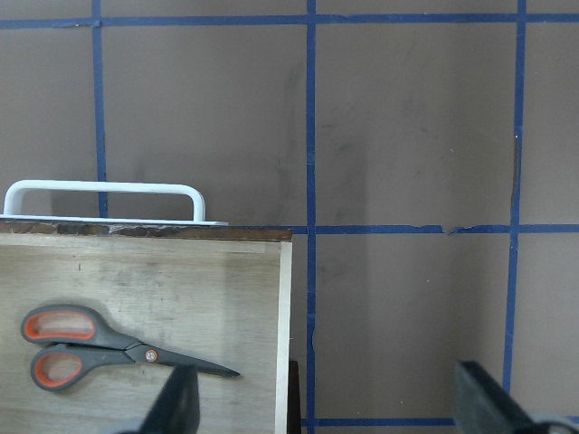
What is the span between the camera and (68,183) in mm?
349

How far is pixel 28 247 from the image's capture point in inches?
15.22

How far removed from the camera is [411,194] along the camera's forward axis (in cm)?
48.9

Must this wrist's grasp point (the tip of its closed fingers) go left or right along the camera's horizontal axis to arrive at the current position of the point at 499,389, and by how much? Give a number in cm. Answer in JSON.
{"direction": "right", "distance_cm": 4.9}

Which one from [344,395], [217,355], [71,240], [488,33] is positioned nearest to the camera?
[71,240]

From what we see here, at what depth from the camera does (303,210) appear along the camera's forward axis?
1.612 ft

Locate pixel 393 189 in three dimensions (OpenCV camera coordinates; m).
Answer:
(0.116, -0.029, 0.489)

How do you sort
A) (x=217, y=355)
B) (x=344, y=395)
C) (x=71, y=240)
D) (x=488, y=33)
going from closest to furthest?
(x=71, y=240)
(x=217, y=355)
(x=488, y=33)
(x=344, y=395)

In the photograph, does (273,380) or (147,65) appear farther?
(147,65)

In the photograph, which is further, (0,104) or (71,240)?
(0,104)

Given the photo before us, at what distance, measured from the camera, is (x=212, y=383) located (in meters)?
0.383

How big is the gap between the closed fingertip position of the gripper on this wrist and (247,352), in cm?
24.0

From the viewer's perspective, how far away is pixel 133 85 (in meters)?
0.479

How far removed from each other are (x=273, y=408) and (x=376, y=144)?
301 mm

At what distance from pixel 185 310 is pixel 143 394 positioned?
0.283ft

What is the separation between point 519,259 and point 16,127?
611mm

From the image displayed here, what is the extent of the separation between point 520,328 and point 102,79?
0.574 meters

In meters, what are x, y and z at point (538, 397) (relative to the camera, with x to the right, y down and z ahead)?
(0.300, 0.225, 0.511)

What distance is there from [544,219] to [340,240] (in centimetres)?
24.1

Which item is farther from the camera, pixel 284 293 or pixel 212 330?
pixel 212 330

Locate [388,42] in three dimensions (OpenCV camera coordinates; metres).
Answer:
(0.106, -0.196, 0.474)

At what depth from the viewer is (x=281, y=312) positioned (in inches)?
13.73

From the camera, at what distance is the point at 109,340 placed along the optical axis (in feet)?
1.228

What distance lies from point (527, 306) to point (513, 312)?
1.9 centimetres

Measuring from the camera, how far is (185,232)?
32.0cm

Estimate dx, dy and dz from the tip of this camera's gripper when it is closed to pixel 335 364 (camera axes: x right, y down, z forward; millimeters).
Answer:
(38, 123, 348)

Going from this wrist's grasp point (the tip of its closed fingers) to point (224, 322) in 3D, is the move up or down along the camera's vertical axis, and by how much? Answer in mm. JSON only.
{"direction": "down", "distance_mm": 39}
